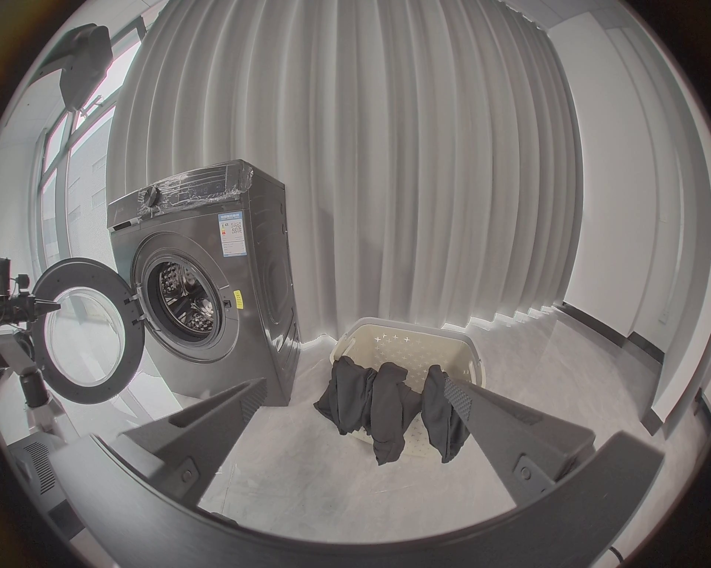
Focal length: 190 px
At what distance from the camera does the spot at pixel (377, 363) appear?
Approximately 690mm
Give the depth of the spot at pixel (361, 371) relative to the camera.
Approximately 407mm
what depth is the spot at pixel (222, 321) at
Approximately 505mm
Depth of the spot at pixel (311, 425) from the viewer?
Approximately 588mm
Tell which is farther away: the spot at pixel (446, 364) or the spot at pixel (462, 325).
The spot at pixel (462, 325)
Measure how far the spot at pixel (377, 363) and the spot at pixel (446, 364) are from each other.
Approximately 250mm
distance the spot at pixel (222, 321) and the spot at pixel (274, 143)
Approximately 794mm
